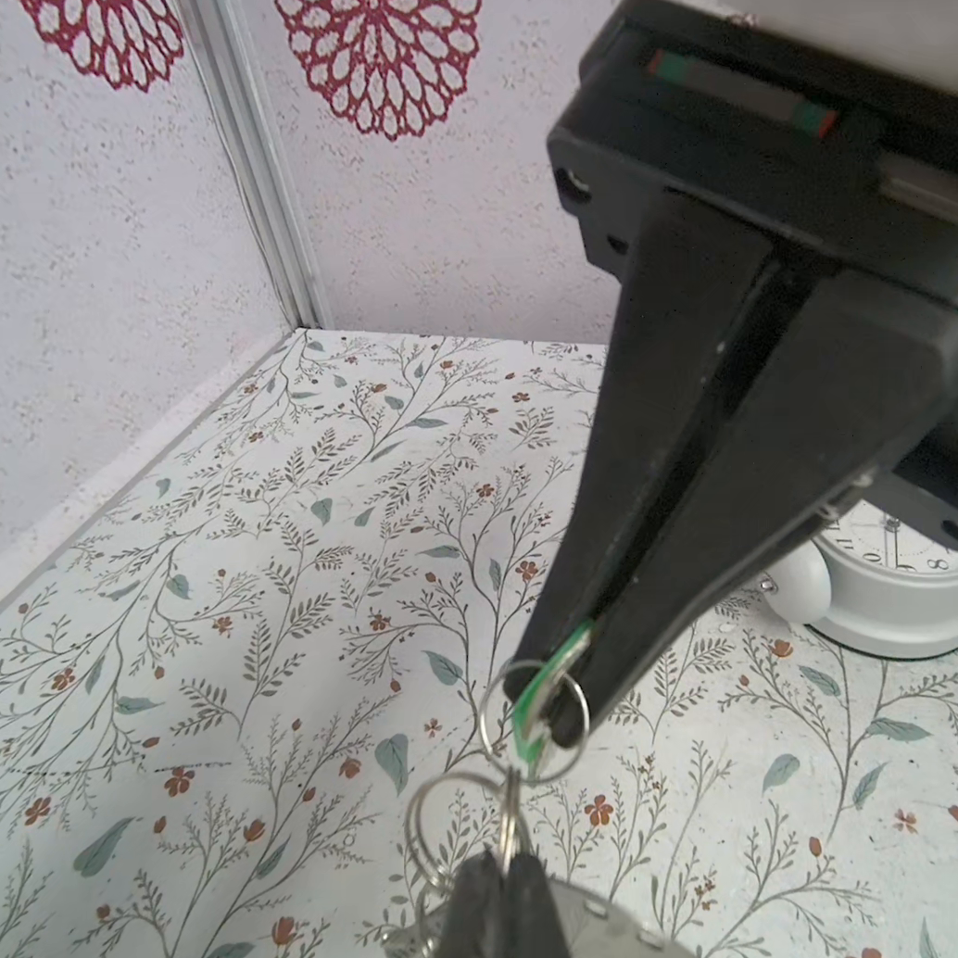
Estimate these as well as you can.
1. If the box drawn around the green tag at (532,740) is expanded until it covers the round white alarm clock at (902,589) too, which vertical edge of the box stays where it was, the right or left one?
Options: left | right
left
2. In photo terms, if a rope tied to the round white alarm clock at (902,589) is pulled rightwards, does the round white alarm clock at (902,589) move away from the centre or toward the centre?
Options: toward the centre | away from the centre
away from the centre
